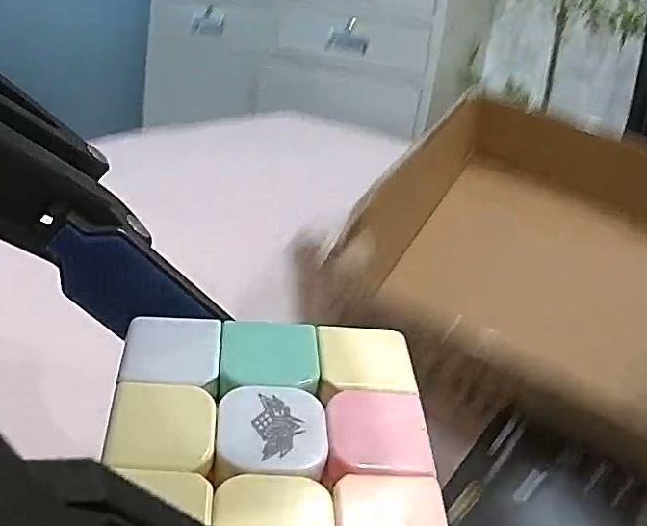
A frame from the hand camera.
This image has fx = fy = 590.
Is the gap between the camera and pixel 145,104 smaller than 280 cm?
Yep.
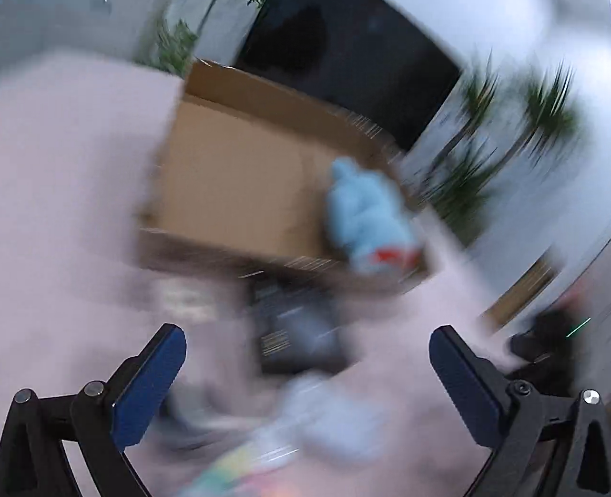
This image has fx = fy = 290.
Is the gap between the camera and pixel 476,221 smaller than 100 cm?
Nope.
